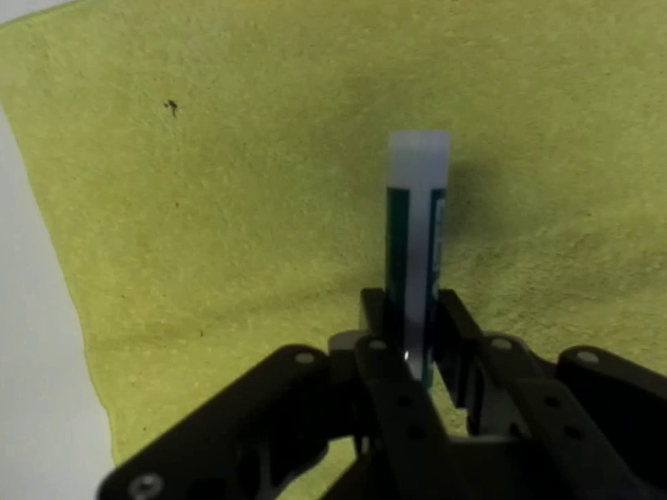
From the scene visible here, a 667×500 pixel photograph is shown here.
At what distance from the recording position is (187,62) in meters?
0.217

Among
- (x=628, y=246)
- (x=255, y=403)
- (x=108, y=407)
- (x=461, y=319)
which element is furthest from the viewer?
(x=108, y=407)

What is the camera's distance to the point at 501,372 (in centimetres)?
11.6

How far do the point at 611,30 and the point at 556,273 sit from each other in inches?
3.74

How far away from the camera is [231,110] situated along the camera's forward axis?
8.59 inches

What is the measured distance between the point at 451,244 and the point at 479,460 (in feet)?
0.433

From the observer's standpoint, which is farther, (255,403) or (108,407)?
(108,407)

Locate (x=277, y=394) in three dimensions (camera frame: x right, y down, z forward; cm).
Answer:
(-1.2, 3.0, 10.6)

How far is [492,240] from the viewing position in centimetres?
21.3

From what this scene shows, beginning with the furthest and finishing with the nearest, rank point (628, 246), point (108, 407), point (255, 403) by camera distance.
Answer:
point (108, 407)
point (628, 246)
point (255, 403)

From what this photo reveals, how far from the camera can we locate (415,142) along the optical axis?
14.7cm

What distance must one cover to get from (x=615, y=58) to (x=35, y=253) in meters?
0.264

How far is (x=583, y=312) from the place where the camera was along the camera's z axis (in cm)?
21.3

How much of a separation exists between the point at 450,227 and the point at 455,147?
1.29 inches

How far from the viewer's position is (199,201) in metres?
0.226

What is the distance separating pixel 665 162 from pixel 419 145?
117mm

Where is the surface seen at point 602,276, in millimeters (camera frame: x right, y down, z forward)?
(109, 11, 210)

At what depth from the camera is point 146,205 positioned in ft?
0.752

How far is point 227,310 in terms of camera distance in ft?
0.763

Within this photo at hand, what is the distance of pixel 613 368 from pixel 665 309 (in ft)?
0.376

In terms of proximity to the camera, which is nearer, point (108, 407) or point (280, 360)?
point (280, 360)

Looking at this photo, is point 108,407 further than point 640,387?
Yes

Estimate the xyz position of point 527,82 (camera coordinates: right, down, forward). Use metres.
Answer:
(0.076, -0.066, 0.202)
